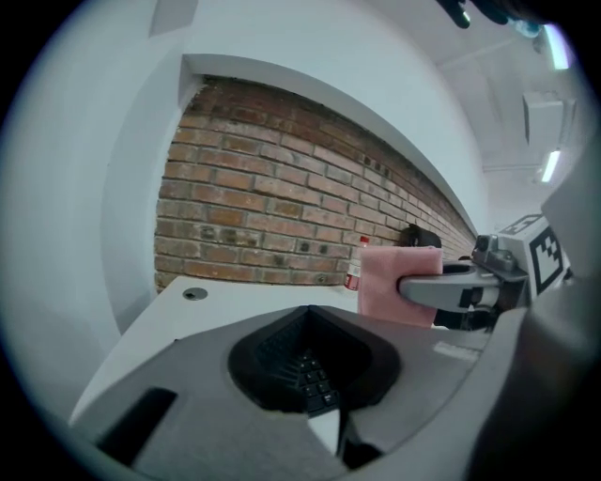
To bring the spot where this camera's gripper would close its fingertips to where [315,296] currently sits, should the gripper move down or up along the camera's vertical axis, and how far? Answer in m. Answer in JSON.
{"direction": "down", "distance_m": 0.144}

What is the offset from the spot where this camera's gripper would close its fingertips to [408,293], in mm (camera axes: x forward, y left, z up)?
(17, -105, -7)

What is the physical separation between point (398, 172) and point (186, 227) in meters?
0.96

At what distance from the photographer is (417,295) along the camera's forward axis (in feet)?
0.39

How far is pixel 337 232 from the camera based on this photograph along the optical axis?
54.9 centimetres

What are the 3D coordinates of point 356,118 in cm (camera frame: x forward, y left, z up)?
(43.3, -20.1, 46.3)

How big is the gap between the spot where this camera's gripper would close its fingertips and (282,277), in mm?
403

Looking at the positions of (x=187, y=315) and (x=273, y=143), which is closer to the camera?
(x=187, y=315)

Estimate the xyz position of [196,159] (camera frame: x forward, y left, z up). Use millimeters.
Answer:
(340, 330, 244)

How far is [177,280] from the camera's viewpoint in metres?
0.34

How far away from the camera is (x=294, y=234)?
1.598 ft

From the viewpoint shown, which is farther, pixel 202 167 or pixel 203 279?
pixel 203 279

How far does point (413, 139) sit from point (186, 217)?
912 mm

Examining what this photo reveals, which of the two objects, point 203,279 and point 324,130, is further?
point 324,130

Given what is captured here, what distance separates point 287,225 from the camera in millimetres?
475

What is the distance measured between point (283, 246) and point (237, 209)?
193 mm

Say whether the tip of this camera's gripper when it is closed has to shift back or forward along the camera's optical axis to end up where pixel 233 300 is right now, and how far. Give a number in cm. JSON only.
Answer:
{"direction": "forward", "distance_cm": 22.9}

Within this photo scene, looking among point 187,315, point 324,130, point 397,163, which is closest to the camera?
point 187,315

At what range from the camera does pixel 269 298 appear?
0.39m

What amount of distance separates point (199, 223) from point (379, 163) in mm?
773

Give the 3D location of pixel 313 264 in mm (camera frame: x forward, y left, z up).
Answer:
(531, -34, -100)

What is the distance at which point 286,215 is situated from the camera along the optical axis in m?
0.47

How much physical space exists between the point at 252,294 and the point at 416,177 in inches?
41.65

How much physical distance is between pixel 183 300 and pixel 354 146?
31.01 inches

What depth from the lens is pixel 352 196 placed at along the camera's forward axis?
0.55 m

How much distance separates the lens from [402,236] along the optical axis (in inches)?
27.91

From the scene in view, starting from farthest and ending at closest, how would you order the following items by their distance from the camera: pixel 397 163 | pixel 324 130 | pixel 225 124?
pixel 397 163, pixel 324 130, pixel 225 124
